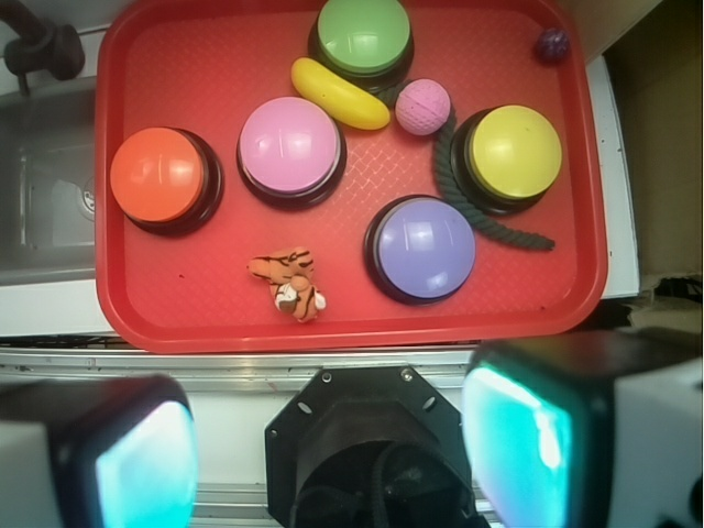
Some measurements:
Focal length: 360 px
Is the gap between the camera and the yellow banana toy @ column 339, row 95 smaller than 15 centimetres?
No
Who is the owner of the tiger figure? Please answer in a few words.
The photo cannot show that.
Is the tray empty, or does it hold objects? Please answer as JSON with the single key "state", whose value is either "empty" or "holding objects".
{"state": "holding objects"}
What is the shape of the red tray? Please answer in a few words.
Rectangular with rounded corners.
